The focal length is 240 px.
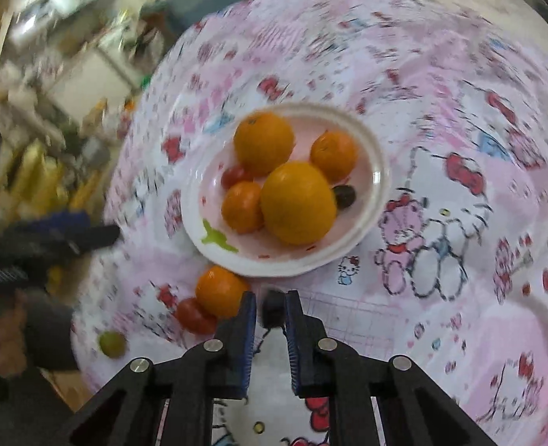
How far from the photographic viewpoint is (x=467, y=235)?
141 mm

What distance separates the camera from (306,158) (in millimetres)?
242

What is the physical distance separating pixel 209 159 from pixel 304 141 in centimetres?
10.6

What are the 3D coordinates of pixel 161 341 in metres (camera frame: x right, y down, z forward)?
(-0.106, 0.110, 0.192)

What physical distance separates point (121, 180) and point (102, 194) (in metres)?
1.304

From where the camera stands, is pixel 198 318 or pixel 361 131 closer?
pixel 198 318

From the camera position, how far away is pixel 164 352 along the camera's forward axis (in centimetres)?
18.4

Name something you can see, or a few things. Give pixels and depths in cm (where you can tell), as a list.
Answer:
- pink-clothed bench [477, 93]
- white plate [379, 180]: 18.7 cm

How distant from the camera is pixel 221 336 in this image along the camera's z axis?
0.080m

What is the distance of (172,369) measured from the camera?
0.209 ft

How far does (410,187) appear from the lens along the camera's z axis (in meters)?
0.182

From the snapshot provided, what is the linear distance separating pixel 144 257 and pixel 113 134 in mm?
1878

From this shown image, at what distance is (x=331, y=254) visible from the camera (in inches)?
6.62

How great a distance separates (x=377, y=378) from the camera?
0.059 m

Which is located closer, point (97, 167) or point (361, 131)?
point (361, 131)

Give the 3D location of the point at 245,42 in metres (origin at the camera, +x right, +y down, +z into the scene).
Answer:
(-0.053, -0.352, 0.375)

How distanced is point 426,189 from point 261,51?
1.210 feet

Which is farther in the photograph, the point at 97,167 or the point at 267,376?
the point at 97,167
